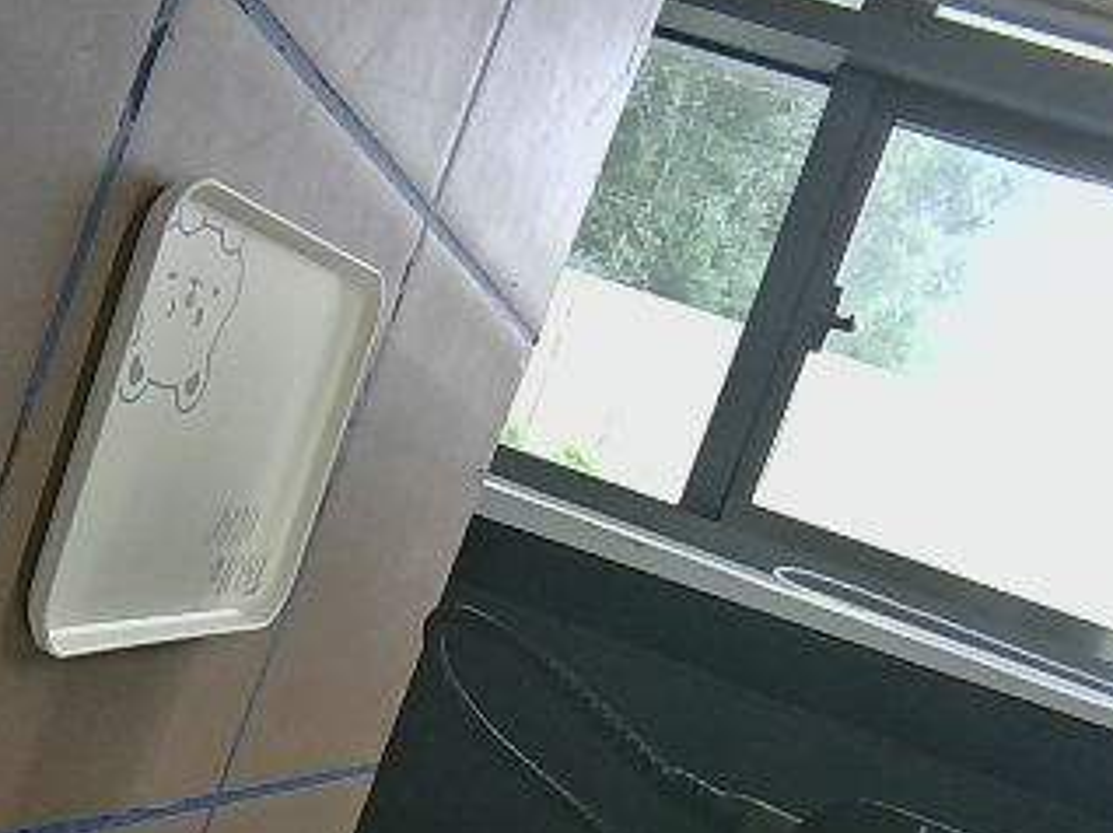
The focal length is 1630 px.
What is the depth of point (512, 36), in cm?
105.7
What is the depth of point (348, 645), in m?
1.21
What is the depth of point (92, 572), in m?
0.76
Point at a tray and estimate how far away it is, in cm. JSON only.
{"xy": [236, 351], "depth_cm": 82.2}
